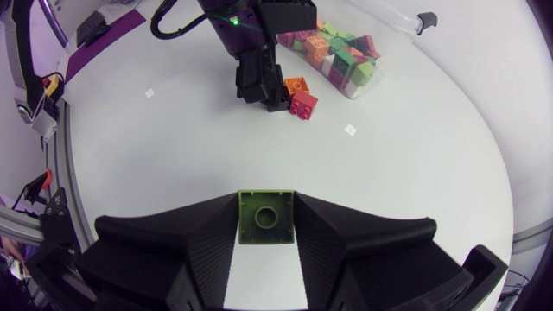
* **which farther the orange brick located at (296, 85) vs the green brick located at (265, 206):** The orange brick
